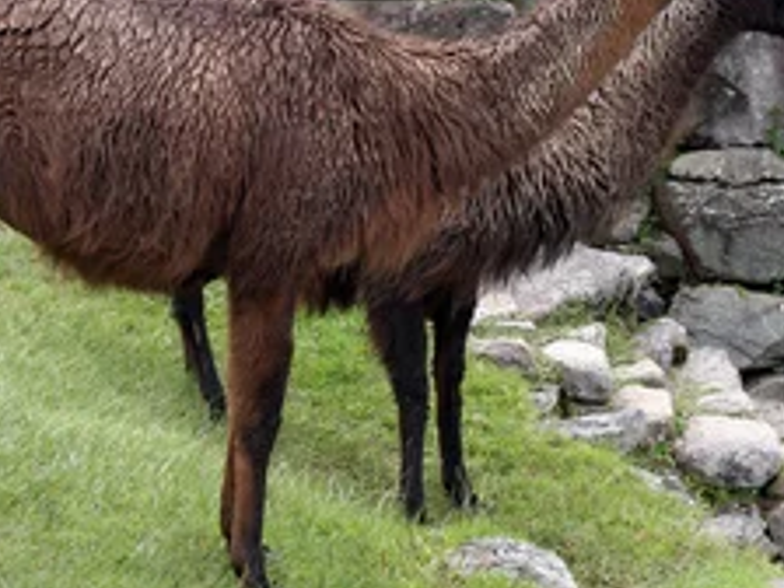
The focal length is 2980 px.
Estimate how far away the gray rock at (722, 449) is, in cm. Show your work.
Opposite edges: (674, 454), (782, 454)
True size ≈ 35.5 cm
Size in pixels = 782 - 674 = 108 px
Depth = focal length · true size / size in pixels = 2980 · 35.5 / 108 = 979.5 cm
